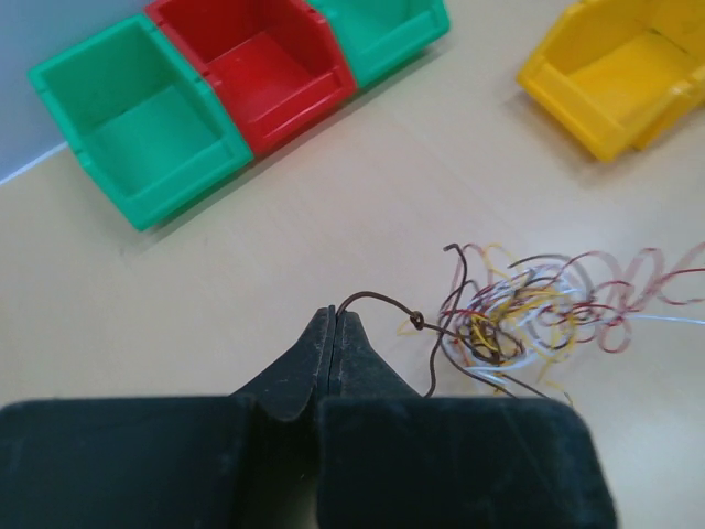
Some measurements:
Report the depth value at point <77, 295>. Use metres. around 0.383 metres
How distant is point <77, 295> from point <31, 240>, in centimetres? around 8.8 centimetres
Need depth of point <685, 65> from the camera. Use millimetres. around 419 millimetres
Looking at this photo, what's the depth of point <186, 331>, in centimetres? around 35.9 centimetres
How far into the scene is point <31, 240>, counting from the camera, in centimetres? around 41.2 centimetres
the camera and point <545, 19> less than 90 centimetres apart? yes
